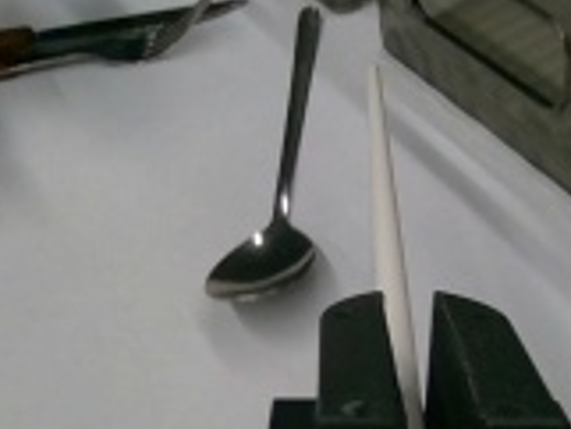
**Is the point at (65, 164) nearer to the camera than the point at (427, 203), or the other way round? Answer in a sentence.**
The point at (427, 203) is nearer.

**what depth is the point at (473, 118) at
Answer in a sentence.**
It's roughly 300 mm from the lens.

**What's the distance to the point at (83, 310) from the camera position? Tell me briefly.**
Looks like 274 mm.

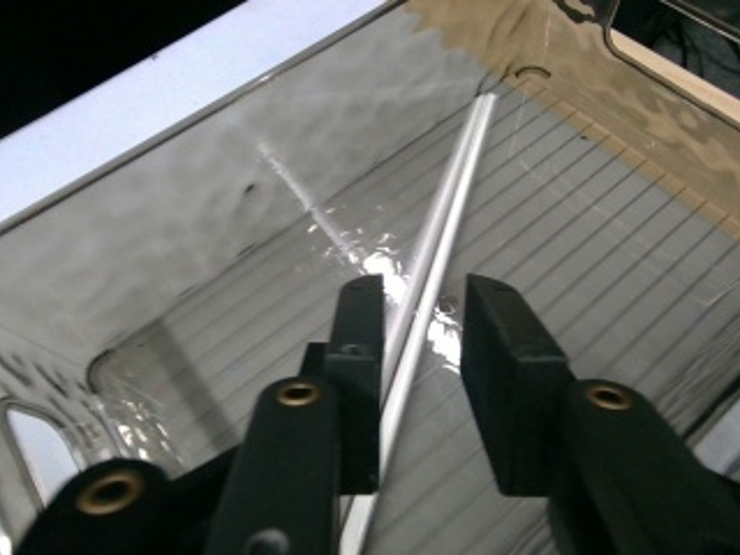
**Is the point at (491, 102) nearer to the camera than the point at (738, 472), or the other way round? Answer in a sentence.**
The point at (738, 472) is nearer.

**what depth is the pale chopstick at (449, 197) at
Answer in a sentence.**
It's roughly 222 mm from the lens.

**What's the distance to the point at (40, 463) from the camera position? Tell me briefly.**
Looks like 131 mm.

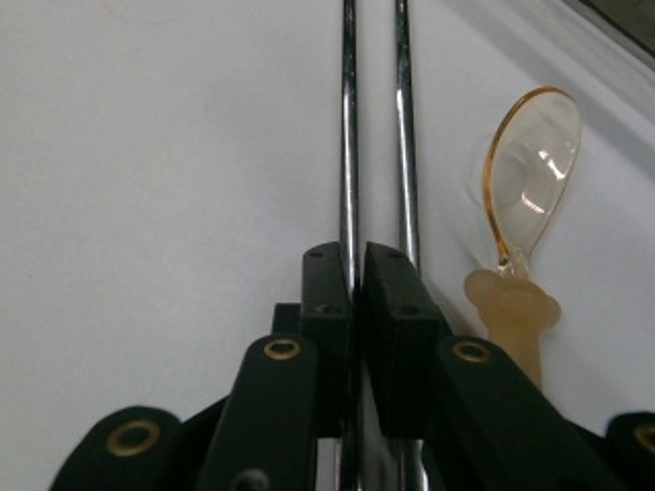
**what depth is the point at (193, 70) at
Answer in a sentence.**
It's roughly 137 mm from the lens.

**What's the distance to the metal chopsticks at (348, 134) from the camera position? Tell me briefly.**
Looks like 128 mm.

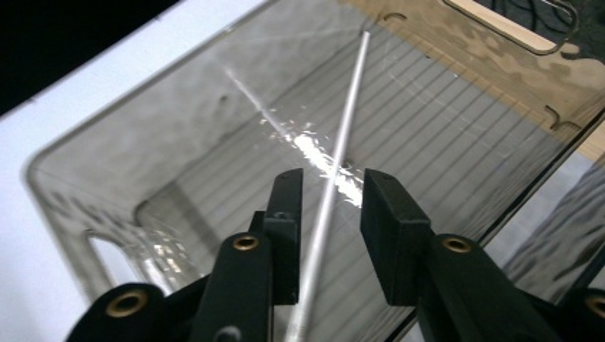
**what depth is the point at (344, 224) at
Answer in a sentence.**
It's roughly 188 mm from the lens.

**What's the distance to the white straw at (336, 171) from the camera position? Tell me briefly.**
Looks like 202 mm.

